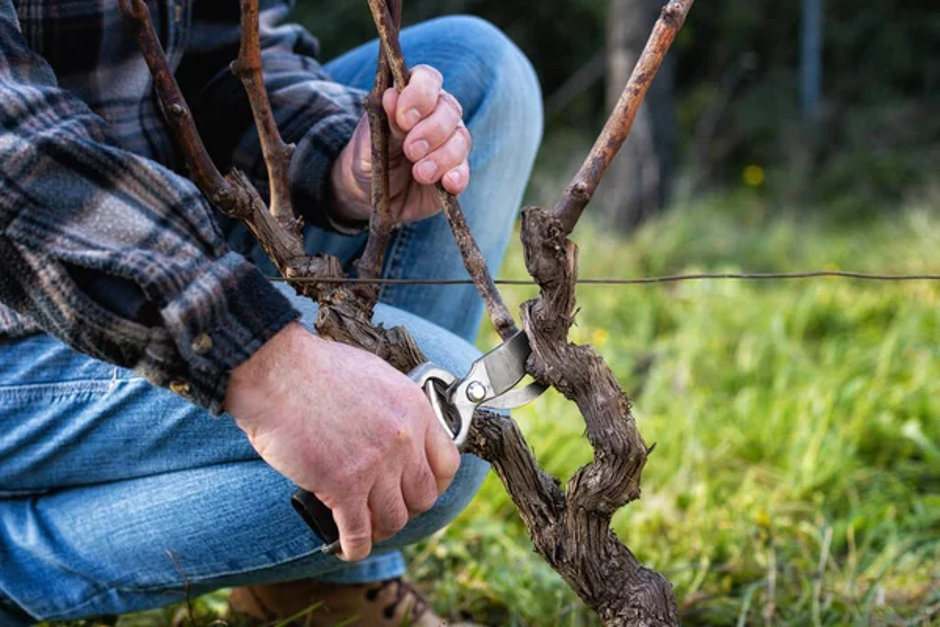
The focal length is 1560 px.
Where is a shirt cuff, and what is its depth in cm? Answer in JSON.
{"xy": [221, 326], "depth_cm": 93.8}
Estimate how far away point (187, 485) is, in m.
1.202
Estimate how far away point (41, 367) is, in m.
1.171
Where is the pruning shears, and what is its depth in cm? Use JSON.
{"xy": [448, 413], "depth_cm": 105.8}
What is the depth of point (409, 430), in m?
0.972
